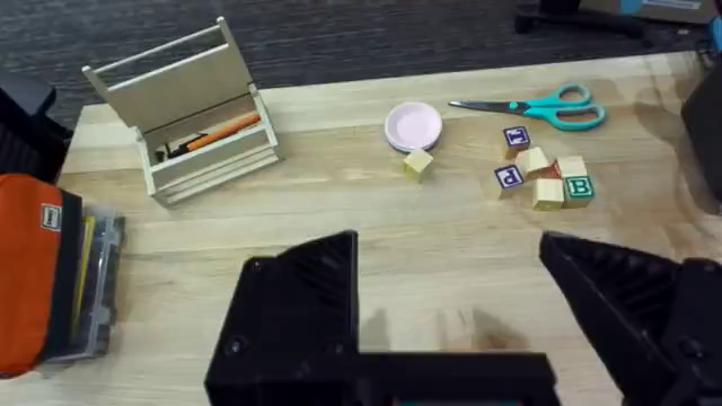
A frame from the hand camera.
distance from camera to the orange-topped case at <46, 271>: 478 mm.
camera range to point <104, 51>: 2134 mm.
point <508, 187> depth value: 515 mm.
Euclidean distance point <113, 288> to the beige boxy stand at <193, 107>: 272 mm.
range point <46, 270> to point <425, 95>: 549 mm.
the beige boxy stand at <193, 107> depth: 601 mm.
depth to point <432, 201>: 550 mm.
